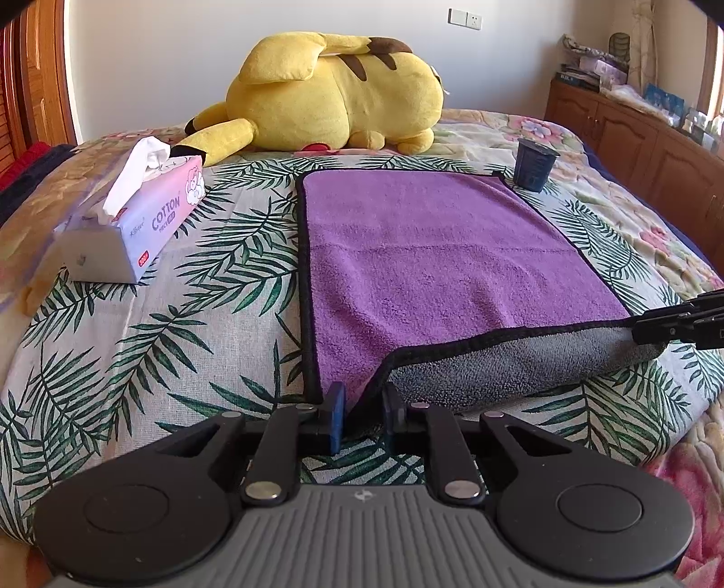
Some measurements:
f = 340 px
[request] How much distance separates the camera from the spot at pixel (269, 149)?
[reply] 0.473 metres
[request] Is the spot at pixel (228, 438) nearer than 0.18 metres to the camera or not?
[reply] Yes
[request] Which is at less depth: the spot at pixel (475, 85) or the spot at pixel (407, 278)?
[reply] The spot at pixel (407, 278)
